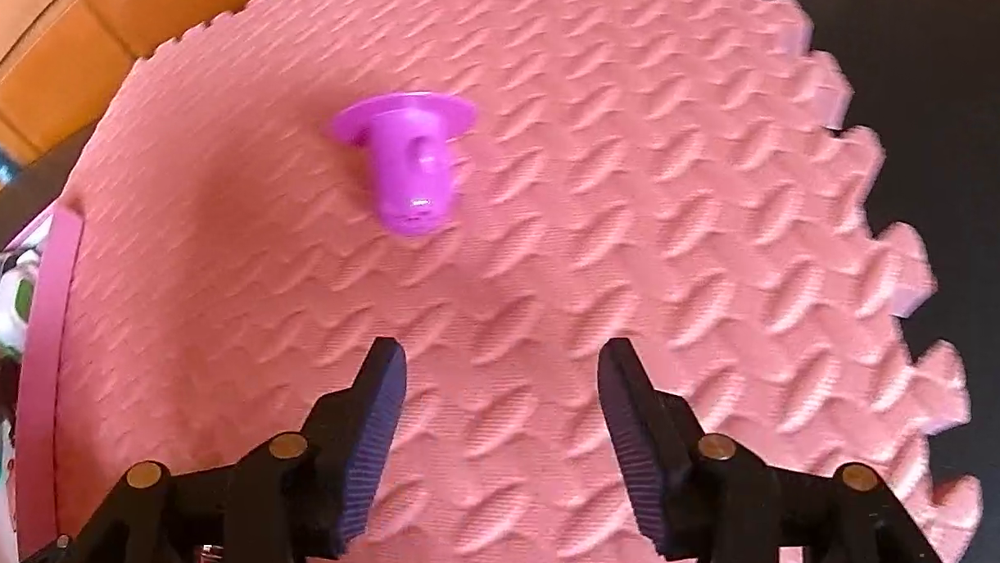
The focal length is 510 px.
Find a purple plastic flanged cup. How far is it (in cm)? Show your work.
Pixel: (409, 129)
Edge pixels: (377, 211), (411, 91)
Size in pixels = √((411 - 377)² + (211 - 91)²) = 125 px
Physical size ≈ 4.5 cm
Distance from the camera = focal length × physical size / size in pixels = 510 × 4.5 / 125 = 18.4 cm
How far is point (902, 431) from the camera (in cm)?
10.6
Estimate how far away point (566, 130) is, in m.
0.20
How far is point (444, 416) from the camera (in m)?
0.15
